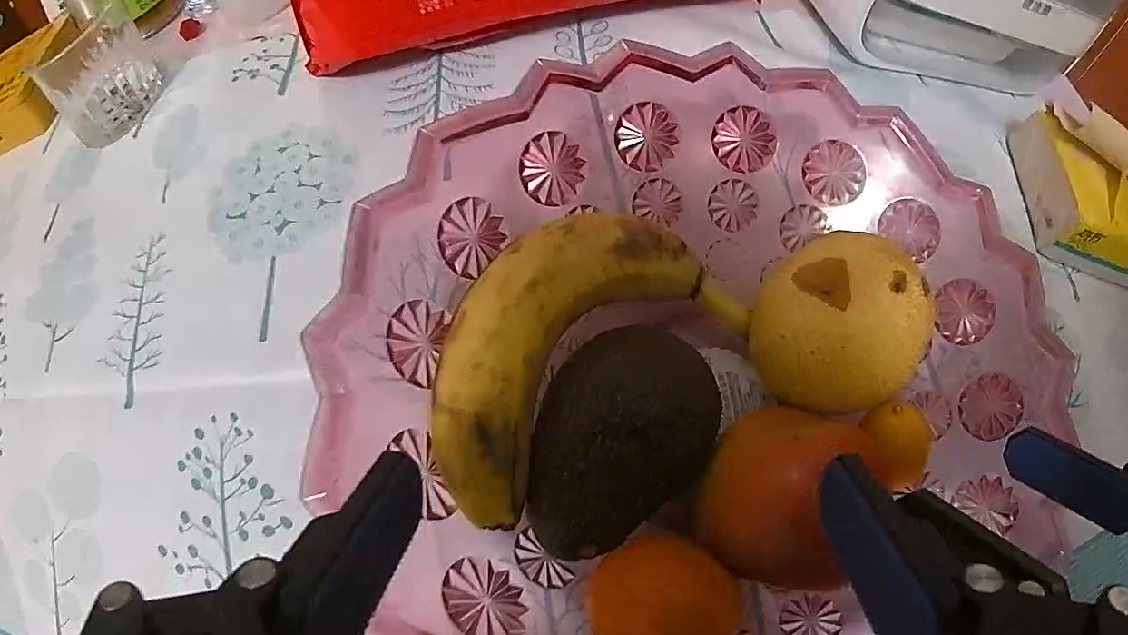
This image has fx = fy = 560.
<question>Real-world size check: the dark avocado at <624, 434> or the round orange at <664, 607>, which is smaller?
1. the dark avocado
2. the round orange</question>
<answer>2</answer>
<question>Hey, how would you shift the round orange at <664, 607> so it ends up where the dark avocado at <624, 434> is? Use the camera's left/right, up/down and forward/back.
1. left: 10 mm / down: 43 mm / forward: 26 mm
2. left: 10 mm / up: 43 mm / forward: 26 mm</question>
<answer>2</answer>
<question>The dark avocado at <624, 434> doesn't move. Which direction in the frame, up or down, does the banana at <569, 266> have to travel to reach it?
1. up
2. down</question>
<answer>2</answer>
